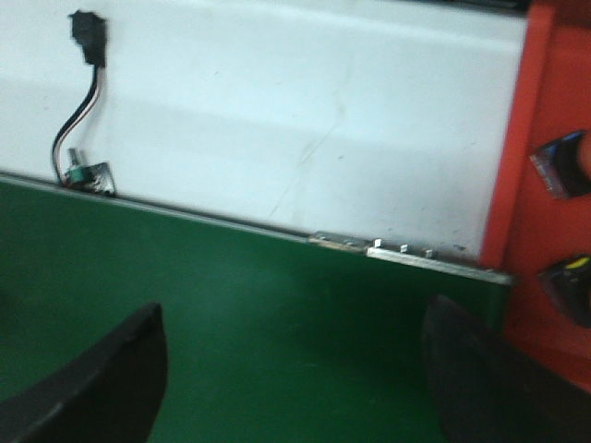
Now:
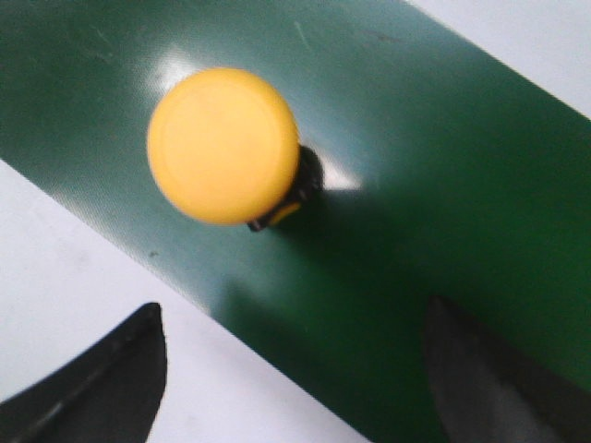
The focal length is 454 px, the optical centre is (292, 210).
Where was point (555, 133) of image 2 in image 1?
[176, 234]
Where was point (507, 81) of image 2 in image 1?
[136, 215]
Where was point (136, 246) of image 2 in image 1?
out of view
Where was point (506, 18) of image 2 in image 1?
[177, 141]
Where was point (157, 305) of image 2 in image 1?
on the gripper
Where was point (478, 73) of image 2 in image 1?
[118, 217]
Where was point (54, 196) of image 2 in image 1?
out of view
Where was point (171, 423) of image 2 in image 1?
out of view
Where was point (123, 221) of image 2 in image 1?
out of view
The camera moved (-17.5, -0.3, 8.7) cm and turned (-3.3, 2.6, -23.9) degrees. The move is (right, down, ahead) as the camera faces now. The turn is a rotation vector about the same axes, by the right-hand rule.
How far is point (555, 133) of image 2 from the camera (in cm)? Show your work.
In image 1: (176, 234)
Lens distortion: small
Without the rotation = (176, 234) rotated by (3.3, -2.6, 23.9) degrees = (160, 155)
Shift in x = 160 - 555 = -395 px
Pixels from centre = 160 - 292 = -132 px
Depth = (focal length * move right - pixels from centre * move ahead) / shift = (454 * (-17.5) - (-132) * 8.7) / (-395) = (-7945 - (-1148.4)) / (-395) = -6796.6 / (-395) = 17.2 cm
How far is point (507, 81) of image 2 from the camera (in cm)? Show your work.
In image 1: (136, 215)
Lens distortion: small
Without the rotation = (136, 215) rotated by (3.3, -2.6, 23.9) degrees = (129, 120)
Shift in x = 129 - 507 = -378 px
Pixels from centre = 129 - 292 = -163 px
Depth = (focal length * move right - pixels from centre * move ahead) / shift = (454 * (-17.5) - (-163) * 8.7) / (-378) = (-7945 - (-1418.1)) / (-378) = -6526.9 / (-378) = 17.3 cm
